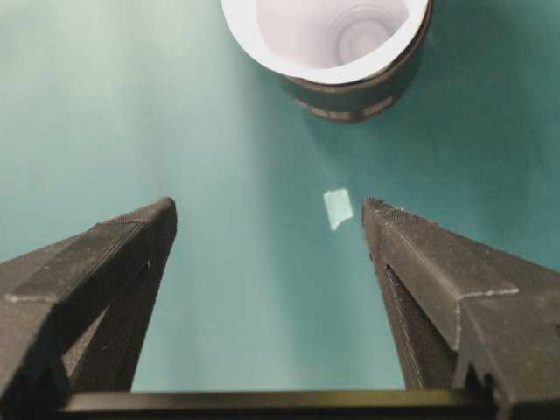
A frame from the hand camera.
Query: For this image, determine the depth of the cup holder at x=354, y=94. Give it in centimetres. No need to be exact. Answer in JSON.
Result: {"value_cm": 23}
Query: Which one is closer up, pixel x=231, y=23 or pixel x=447, y=146? Answer in JSON.
Result: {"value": "pixel x=231, y=23"}
Query: Need depth of pixel x=420, y=374 from the camera. Give it in centimetres. No need to be exact. Answer in JSON.
Result: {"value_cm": 12}
Query: pixel x=483, y=304 or pixel x=329, y=321 nearer to camera
Answer in JSON.
Result: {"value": "pixel x=483, y=304"}
Query: Give me the range from the camera to pixel x=327, y=283. Give it in centimetres. No need to be exact. Answer in JSON.
Result: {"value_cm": 28}
Query: What's the distance to pixel x=449, y=197 from the camera position? Give it in centimetres. No need to be exact. Answer in JSON.
Result: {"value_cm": 27}
Query: Length of the straight line joining the cup holder at x=354, y=94 and pixel x=420, y=374? Give it in centimetres. No need to be exact. Answer in JSON.
Result: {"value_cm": 14}
